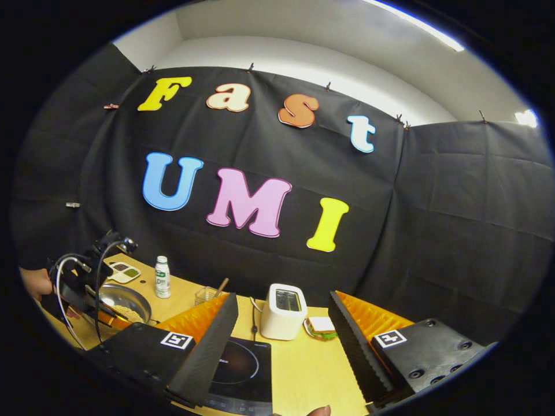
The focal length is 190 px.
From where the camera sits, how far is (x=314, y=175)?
0.935m

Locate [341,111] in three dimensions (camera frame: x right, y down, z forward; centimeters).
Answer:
(39.6, -68.5, 96.7)

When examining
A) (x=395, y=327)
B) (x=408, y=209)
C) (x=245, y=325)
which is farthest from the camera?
(x=408, y=209)

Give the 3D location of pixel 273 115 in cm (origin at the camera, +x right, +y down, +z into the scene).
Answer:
(-2.4, -59.1, 92.6)

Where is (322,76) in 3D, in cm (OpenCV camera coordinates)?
(32.9, -114.2, 104.6)

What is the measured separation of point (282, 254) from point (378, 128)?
1.069m

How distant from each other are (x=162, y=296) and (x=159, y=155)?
0.767 metres

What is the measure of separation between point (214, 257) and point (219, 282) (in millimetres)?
171

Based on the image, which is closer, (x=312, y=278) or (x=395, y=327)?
(x=395, y=327)

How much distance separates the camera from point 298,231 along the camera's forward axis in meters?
0.931

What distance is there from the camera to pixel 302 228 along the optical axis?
932 millimetres

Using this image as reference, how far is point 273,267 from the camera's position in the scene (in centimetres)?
92.5

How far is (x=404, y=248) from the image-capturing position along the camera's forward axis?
2.615 ft

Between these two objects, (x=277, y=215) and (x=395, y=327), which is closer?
(x=395, y=327)

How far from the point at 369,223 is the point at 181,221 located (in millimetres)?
1021

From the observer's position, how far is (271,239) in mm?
921

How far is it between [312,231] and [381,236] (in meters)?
0.430

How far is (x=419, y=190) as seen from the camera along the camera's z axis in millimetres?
814

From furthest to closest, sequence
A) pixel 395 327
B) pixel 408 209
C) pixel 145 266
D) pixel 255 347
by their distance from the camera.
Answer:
pixel 408 209 → pixel 145 266 → pixel 255 347 → pixel 395 327

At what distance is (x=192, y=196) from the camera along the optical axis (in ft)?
2.879

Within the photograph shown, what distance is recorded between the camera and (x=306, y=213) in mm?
932

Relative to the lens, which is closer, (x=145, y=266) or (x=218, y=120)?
(x=145, y=266)

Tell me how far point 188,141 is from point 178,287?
82.3 centimetres
